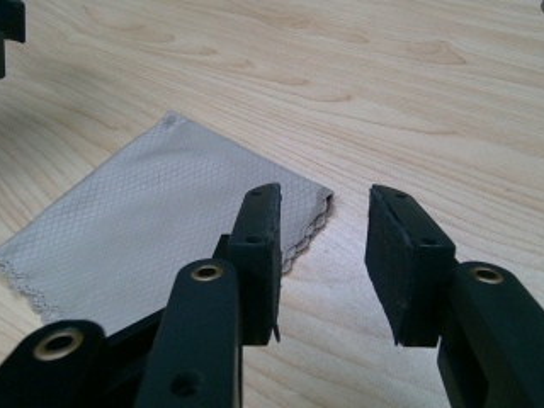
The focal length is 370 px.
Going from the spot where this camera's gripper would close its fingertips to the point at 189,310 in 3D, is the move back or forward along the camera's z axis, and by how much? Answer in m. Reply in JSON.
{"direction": "back", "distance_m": 0.048}

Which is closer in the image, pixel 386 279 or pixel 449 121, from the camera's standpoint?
pixel 386 279

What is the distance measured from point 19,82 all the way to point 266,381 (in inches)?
12.16

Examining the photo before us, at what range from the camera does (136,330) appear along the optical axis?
0.069 m

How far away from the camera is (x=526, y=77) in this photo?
0.207 m

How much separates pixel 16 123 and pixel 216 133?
0.530ft

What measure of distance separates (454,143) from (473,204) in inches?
1.55

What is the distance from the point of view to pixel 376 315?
0.476 feet

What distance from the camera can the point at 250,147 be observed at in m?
0.215

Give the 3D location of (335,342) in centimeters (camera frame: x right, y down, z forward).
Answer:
(2.5, 5.4, 14.2)

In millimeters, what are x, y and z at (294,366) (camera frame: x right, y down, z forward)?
(9, 62, 140)

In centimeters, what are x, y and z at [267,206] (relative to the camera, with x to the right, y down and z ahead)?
(-0.1, 0.1, 9.2)

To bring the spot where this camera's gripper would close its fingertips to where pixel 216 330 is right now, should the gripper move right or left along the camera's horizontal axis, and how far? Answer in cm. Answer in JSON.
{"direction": "left", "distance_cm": 2.5}

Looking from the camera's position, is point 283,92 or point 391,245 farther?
point 283,92

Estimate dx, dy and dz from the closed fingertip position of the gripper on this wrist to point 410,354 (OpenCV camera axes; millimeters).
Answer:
(36, 50, 22)

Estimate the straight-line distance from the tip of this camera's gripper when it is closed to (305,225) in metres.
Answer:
0.062

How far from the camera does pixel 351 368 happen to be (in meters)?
0.136

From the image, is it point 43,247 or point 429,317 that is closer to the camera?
point 429,317

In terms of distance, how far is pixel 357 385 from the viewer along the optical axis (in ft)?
0.433

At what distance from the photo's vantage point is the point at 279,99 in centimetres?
23.5

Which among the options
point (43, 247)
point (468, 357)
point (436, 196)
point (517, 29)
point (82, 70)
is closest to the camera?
point (468, 357)

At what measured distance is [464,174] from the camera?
17.6cm

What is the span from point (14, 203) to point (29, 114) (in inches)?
3.42

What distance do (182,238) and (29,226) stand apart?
81mm

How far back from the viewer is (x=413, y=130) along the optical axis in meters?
0.199

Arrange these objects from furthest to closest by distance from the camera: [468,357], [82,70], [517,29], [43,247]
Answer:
[82,70] → [517,29] → [43,247] → [468,357]

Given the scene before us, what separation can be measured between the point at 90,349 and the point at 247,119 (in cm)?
18.6
